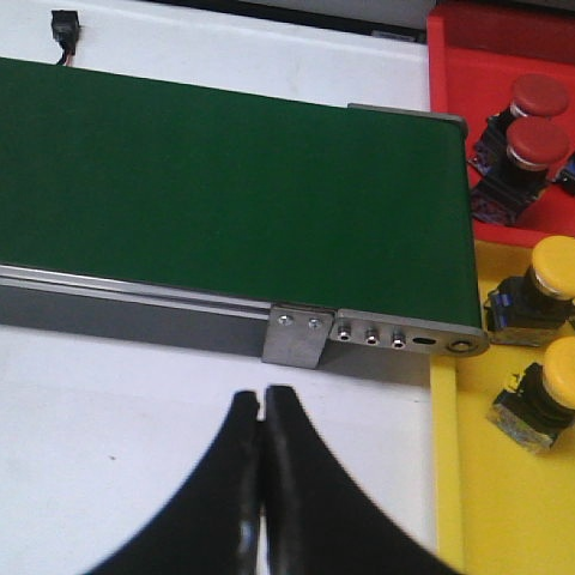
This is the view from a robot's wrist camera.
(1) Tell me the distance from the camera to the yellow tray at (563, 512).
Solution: 0.321 m.
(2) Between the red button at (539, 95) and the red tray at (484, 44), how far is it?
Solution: 0.165 m.
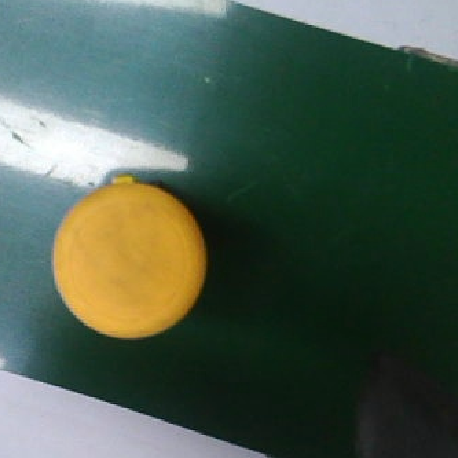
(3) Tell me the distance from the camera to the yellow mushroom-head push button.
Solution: 0.174 m.
